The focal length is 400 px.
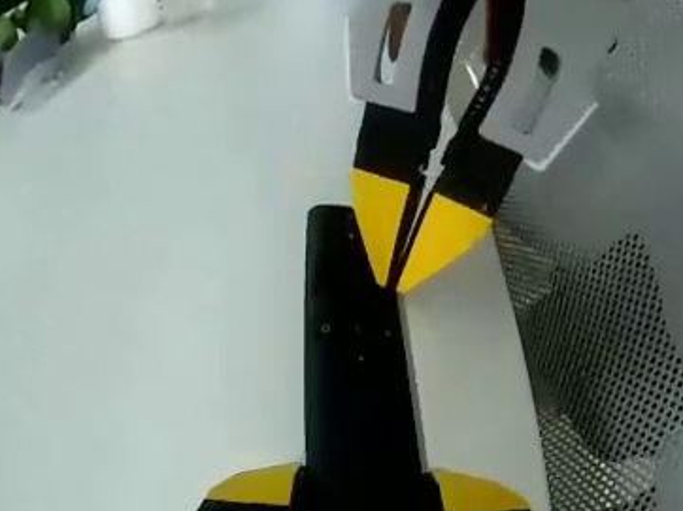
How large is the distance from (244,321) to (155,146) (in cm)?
16.7

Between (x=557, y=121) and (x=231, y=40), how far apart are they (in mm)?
417

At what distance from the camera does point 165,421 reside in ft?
0.434

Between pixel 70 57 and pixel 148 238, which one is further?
pixel 70 57

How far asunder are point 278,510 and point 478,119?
116mm

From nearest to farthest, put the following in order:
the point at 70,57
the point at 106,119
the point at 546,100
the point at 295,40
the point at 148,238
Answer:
the point at 546,100, the point at 148,238, the point at 106,119, the point at 295,40, the point at 70,57

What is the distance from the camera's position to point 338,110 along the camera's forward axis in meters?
0.276

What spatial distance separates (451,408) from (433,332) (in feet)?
0.109

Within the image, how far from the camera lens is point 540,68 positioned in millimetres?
92

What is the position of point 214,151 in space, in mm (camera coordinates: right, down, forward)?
(-83, -67, 244)

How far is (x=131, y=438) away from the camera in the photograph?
0.126 meters

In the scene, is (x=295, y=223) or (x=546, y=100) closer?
(x=546, y=100)

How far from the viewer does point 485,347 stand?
0.498ft

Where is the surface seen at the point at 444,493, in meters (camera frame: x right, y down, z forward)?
(0.025, 0.058, 0.083)

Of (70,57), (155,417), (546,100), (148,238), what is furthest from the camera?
(70,57)

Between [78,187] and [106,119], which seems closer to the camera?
[78,187]

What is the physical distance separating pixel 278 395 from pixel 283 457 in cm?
2.4

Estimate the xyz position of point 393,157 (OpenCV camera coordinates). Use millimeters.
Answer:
(16, -30, 119)

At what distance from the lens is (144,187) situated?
0.732ft

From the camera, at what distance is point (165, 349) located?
15.2cm

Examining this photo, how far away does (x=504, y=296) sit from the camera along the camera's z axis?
0.168 metres

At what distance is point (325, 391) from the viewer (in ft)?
0.426
